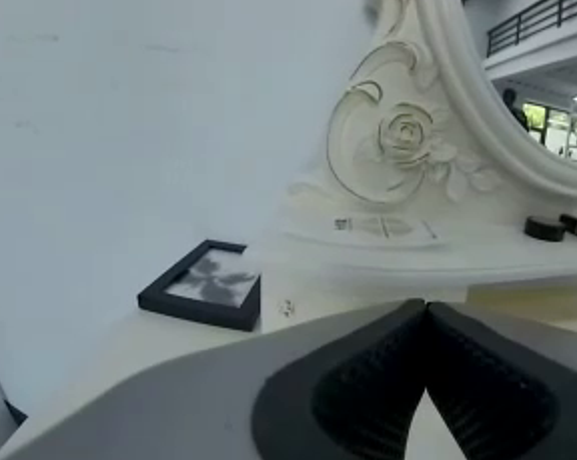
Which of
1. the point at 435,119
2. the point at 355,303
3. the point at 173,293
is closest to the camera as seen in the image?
the point at 355,303

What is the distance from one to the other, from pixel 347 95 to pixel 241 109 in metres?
0.142

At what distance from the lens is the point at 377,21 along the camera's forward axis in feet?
0.875

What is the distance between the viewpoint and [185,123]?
0.393 metres

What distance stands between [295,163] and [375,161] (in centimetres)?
10.6

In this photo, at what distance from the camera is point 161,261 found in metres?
0.462

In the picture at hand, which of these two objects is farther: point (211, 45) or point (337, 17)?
point (211, 45)

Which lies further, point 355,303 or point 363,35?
point 363,35

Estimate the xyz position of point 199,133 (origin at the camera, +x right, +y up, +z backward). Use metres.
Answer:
(-0.117, 0.116, -0.392)

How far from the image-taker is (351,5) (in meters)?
0.292

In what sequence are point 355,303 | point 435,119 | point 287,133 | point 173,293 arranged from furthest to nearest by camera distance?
point 287,133
point 173,293
point 435,119
point 355,303

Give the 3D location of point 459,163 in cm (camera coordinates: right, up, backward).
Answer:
(18.7, 7.1, -29.5)

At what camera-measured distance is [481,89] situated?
248mm

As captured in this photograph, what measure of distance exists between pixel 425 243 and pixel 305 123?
202 mm

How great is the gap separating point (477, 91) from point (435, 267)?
0.652ft

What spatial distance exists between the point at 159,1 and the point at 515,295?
0.607m

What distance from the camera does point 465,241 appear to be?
26.9 cm

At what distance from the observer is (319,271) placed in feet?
0.724

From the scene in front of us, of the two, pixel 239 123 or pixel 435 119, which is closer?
pixel 435 119

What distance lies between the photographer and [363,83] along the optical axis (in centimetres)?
28.6

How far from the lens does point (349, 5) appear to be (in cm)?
29.2

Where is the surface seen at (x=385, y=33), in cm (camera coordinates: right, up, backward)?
(8.8, 20.6, -26.4)

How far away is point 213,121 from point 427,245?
0.965 feet
